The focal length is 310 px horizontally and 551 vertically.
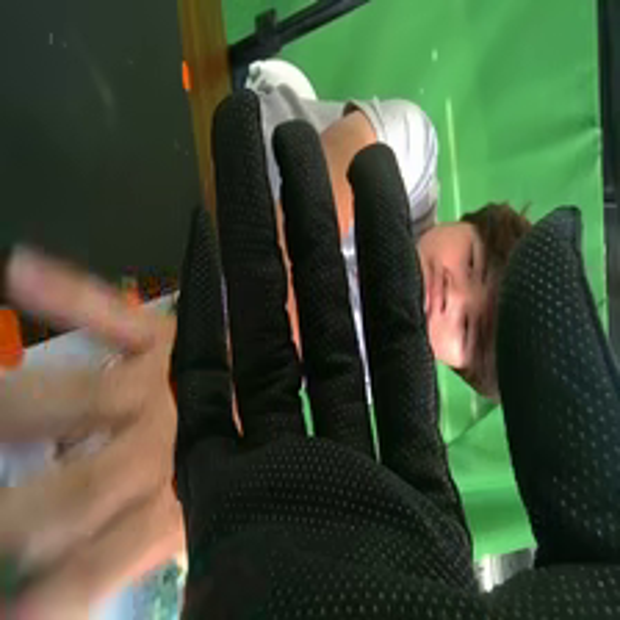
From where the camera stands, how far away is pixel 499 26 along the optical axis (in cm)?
113.4

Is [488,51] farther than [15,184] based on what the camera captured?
Yes

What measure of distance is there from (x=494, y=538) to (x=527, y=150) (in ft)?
3.205

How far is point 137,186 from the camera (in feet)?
0.801

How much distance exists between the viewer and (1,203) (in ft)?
0.502

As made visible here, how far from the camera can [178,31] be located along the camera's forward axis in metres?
0.332

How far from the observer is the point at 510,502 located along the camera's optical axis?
4.683 ft

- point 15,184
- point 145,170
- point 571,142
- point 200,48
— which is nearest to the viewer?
point 15,184

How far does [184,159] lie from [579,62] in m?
1.383

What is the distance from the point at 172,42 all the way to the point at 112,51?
0.096 metres

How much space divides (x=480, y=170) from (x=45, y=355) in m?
1.318

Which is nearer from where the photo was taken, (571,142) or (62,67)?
(62,67)

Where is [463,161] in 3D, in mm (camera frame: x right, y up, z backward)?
(576, 314, -1190)

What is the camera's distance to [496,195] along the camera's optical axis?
46.38 inches

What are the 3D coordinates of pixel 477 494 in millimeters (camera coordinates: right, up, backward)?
(764, -487, -1445)

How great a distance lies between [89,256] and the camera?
0.197m

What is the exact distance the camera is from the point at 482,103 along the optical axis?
1162 mm

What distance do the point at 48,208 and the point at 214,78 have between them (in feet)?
0.884

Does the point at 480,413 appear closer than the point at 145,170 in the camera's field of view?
No

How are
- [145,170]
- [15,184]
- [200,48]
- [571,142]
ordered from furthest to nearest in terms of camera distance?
[571,142], [200,48], [145,170], [15,184]

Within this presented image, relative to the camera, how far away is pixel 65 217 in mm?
183

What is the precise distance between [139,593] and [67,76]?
190mm

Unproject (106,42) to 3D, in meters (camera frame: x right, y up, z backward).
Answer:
(-0.154, 0.111, -0.230)
